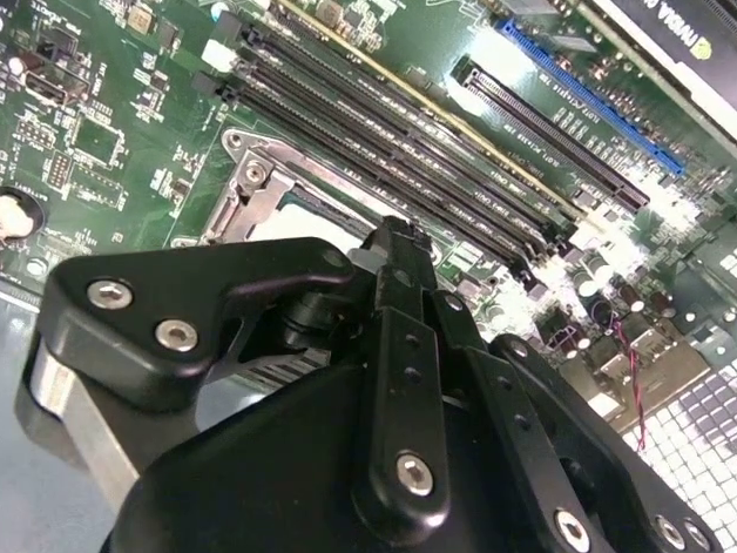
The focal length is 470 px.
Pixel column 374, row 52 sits 16.0 cm from the camera.
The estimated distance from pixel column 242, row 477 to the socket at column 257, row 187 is 14.1 cm.
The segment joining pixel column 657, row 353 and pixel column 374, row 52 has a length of 18.3 cm.
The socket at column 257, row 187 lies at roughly 18.4 cm from the camera.
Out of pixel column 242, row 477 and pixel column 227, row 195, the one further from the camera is pixel column 227, row 195.
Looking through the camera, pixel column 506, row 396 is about 8.8 cm away.
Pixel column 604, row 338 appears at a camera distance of 22.8 cm.
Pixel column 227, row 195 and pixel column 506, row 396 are 13.8 cm apart.
